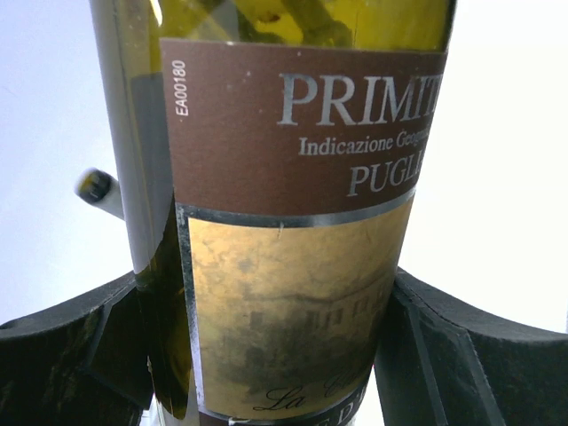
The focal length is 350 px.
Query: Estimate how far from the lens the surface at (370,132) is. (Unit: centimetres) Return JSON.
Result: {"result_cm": 6}
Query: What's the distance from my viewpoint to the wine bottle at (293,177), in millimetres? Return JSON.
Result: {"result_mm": 62}
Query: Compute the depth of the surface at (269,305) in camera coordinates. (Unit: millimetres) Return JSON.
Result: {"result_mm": 73}
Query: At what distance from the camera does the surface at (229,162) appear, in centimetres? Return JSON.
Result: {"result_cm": 6}
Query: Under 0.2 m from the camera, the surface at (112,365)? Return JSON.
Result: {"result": true}
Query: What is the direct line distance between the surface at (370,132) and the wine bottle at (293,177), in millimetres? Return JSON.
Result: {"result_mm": 16}
